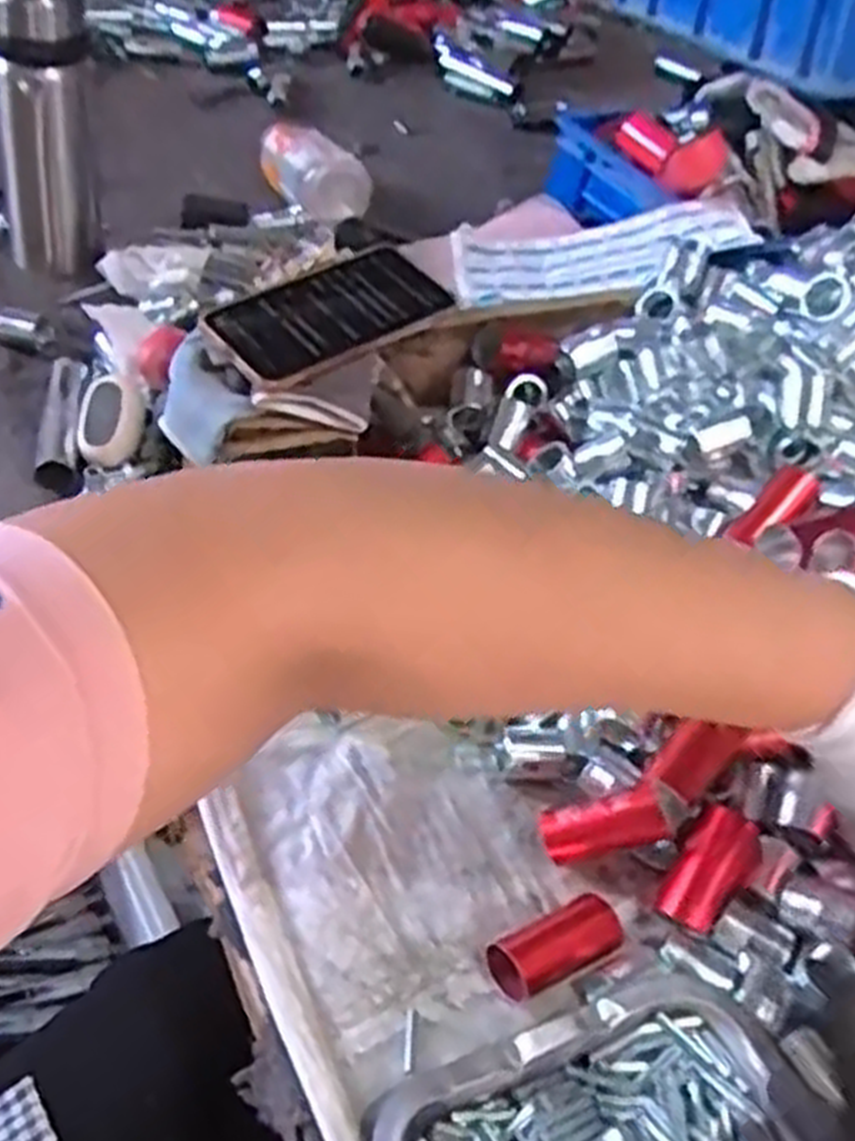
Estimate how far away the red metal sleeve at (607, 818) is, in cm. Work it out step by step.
Endpoints: (542, 845), (677, 803)
Actual span ≈ 7.2 cm
Span in the image = √((677 − 542)² + (845 − 803)²) = 141 px
Focal length ≈ 1010 px
Distance = focal length × actual span / span in the image = 1010 × 7.2 / 141 = 51.6 cm
